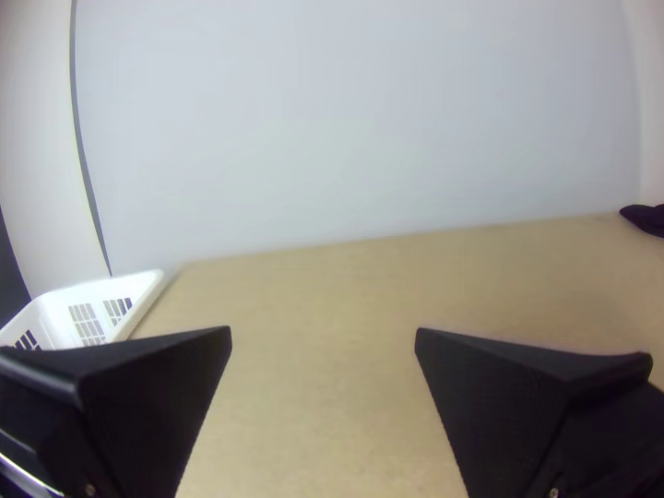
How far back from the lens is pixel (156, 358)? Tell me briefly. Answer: The camera is separated from pixel (156, 358) by 6.1 centimetres.
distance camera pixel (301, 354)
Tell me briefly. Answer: Pixel (301, 354) sits 29.2 centimetres from the camera.
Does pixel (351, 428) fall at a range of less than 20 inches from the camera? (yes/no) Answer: yes
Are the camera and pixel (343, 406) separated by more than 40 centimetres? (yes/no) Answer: no
